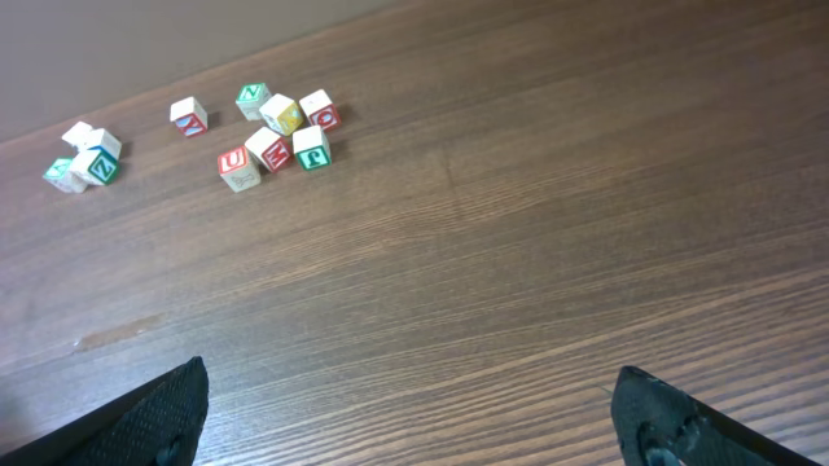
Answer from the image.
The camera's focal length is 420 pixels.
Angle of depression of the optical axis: 57°
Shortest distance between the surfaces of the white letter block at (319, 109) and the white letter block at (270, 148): 3.4 cm
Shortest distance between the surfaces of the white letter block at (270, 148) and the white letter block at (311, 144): 1.3 cm
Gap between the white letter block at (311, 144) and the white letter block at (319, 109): 2.2 cm
